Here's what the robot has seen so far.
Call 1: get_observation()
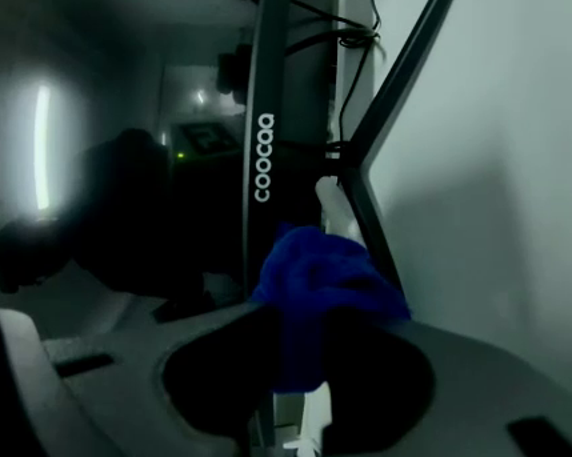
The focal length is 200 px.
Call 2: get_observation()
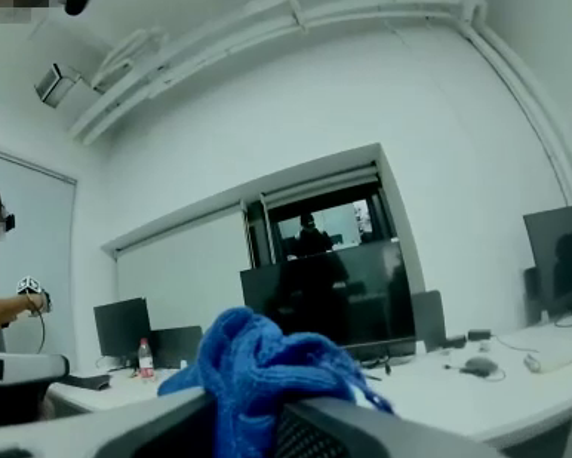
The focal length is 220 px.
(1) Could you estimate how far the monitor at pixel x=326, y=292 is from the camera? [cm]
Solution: 77.7 centimeters
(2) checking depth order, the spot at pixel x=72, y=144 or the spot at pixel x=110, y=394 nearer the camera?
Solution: the spot at pixel x=110, y=394
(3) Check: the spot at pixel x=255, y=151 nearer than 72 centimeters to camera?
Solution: no
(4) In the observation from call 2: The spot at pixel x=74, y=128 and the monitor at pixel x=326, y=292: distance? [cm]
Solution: 238.4 centimeters
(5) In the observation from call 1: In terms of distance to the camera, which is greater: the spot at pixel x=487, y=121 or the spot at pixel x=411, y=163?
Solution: the spot at pixel x=411, y=163
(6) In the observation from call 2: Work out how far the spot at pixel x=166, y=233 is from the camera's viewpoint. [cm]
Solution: 153.3 centimeters
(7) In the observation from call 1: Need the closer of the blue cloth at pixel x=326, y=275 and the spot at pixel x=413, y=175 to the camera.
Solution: the blue cloth at pixel x=326, y=275
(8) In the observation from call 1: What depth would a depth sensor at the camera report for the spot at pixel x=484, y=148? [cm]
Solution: 6.7 centimeters
